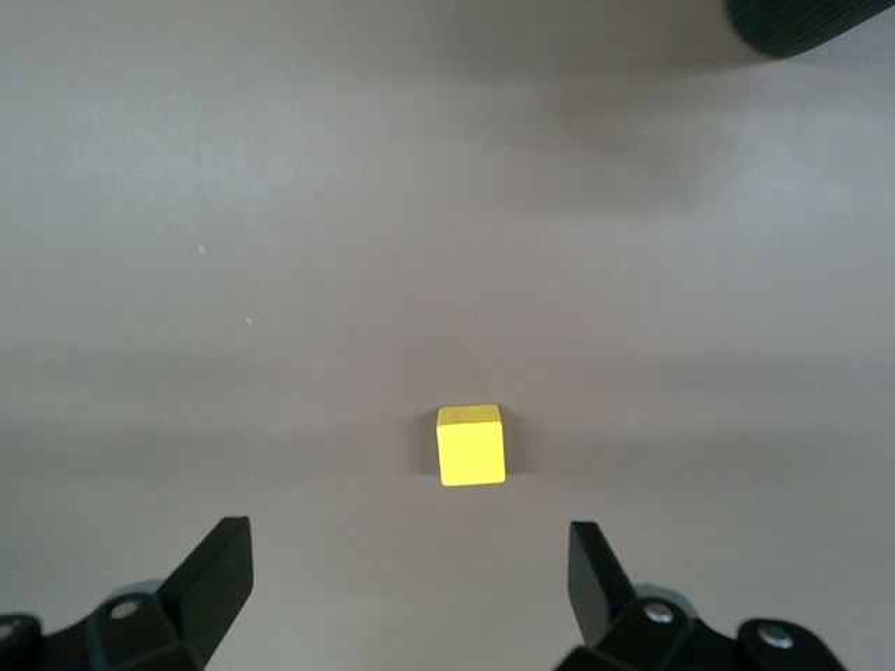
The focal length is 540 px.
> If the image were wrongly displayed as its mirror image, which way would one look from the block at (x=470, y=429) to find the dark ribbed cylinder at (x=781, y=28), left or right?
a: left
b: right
a
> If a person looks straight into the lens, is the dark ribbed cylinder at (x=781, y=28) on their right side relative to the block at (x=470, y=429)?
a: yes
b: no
b
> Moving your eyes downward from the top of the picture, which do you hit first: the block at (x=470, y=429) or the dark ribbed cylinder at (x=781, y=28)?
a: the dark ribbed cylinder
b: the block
a
